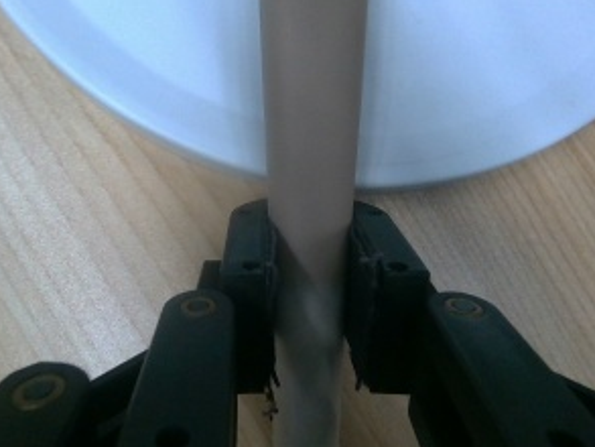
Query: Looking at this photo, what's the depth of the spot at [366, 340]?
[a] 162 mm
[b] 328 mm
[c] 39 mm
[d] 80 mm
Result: [d] 80 mm
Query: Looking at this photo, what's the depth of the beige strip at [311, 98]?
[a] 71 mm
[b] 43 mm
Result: [a] 71 mm
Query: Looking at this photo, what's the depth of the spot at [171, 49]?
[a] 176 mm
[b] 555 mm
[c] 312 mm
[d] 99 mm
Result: [d] 99 mm
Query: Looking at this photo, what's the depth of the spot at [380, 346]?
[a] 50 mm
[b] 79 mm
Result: [b] 79 mm
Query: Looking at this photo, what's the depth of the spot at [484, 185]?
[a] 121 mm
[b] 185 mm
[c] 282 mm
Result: [a] 121 mm
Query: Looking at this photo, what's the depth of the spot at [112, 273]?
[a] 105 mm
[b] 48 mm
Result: [a] 105 mm
